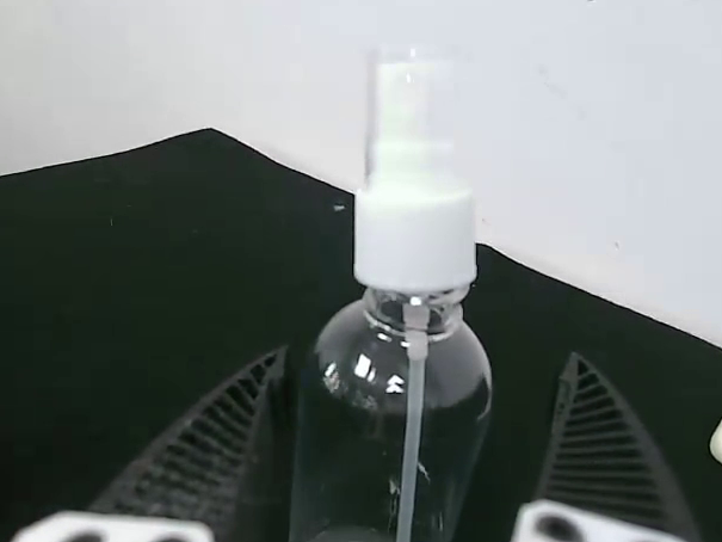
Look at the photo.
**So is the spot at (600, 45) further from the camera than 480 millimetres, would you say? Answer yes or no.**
No.

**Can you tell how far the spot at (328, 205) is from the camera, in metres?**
Roughly 0.388 metres from the viewpoint.

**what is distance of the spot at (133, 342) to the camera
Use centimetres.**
It's roughly 25.6 centimetres from the lens.

